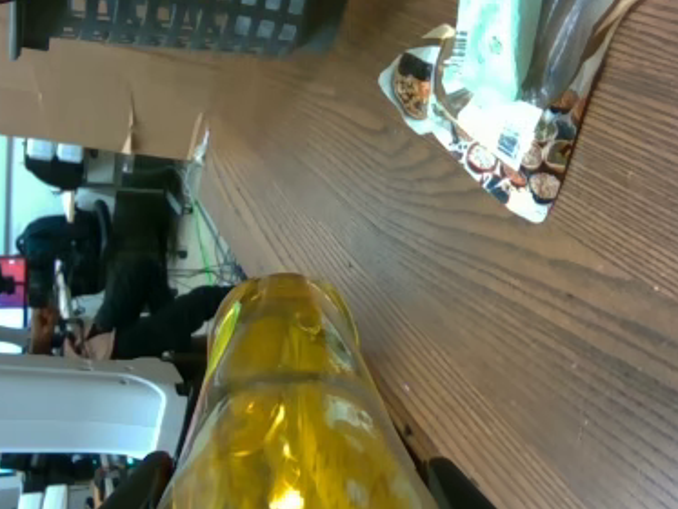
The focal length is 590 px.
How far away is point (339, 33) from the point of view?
1.882ft

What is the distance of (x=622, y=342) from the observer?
30.5 cm

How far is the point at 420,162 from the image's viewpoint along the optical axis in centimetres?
45.6

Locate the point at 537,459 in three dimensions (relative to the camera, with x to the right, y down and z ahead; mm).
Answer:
(116, 121, 347)

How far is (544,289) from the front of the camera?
1.145ft

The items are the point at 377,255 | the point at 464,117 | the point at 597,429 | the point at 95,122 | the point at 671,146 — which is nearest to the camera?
the point at 671,146

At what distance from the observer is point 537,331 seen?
35.3 cm

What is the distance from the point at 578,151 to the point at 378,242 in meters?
0.200

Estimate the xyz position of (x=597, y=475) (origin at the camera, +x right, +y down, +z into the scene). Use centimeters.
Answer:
(13.7, 11.7, 31.3)

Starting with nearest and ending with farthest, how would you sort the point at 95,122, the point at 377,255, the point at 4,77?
the point at 377,255 < the point at 4,77 < the point at 95,122

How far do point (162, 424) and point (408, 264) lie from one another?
0.217 m

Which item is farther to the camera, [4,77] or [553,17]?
[4,77]

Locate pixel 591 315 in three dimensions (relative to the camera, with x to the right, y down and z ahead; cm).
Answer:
(13.6, 3.3, 32.2)

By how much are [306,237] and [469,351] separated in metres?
0.261

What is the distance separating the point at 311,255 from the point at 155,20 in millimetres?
260

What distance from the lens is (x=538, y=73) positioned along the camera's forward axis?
30.6 centimetres

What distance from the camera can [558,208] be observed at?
13.50 inches

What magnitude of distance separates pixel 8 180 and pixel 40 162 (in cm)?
240.6

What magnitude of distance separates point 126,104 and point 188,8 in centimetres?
40.8

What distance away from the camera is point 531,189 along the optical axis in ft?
1.126

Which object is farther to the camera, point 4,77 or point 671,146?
point 4,77

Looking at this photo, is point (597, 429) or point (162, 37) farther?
point (162, 37)

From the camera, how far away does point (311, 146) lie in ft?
2.018
